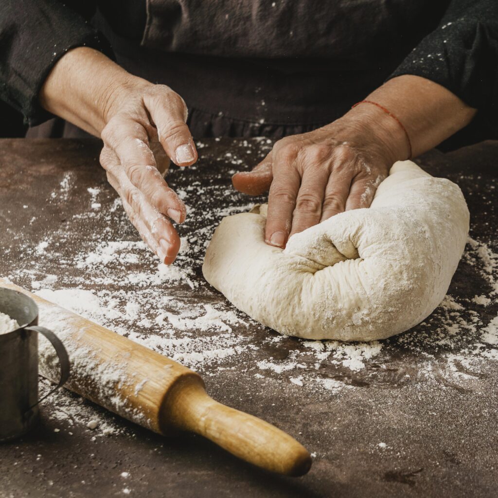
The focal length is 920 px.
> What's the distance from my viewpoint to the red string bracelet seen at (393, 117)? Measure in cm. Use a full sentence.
Measured from the camera, the red string bracelet seen at (393, 117) is 88.2 centimetres away.
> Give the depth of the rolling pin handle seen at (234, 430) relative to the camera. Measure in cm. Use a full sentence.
The rolling pin handle seen at (234, 430) sits 56.5 centimetres from the camera.
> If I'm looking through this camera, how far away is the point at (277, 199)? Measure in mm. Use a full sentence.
The estimated depth of the point at (277, 199) from the camera is 786 millimetres.
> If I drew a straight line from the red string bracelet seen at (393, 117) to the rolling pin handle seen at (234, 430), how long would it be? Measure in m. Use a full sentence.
The actual distance between the red string bracelet seen at (393, 117) and the rolling pin handle seen at (234, 430) is close to 0.423 metres.
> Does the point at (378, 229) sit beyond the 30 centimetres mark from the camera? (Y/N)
Y
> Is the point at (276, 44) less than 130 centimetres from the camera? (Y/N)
Y
